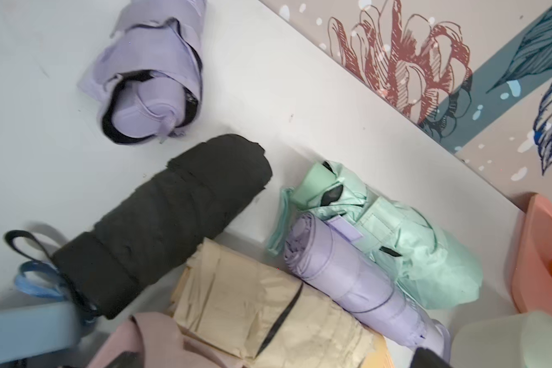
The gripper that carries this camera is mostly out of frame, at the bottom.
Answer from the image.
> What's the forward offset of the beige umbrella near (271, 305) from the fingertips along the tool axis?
3.1 inches
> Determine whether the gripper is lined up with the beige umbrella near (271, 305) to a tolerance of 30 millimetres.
Nope
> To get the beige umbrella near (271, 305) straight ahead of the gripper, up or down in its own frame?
Down
